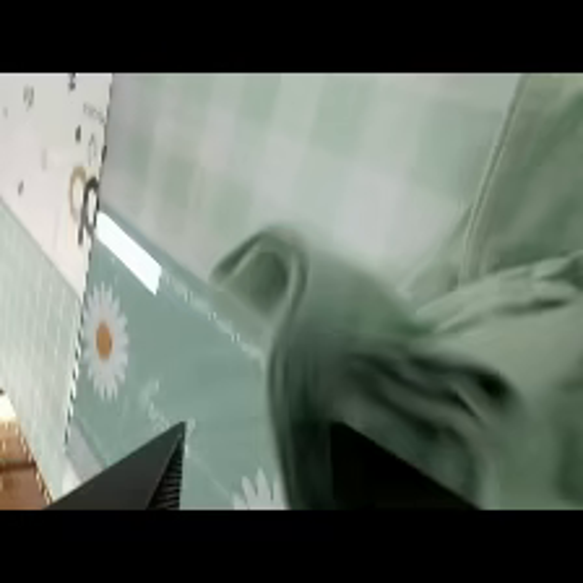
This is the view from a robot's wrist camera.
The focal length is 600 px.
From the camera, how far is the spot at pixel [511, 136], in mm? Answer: The camera is separated from the spot at pixel [511, 136] by 229 mm.
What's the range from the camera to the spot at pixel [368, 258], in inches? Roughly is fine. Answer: The z-distance from the camera to the spot at pixel [368, 258] is 12 in.
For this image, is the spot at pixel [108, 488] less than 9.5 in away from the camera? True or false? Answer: true
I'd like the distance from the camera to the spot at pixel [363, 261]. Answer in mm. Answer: The spot at pixel [363, 261] appears at a camera distance of 295 mm.
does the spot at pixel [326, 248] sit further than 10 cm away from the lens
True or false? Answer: true
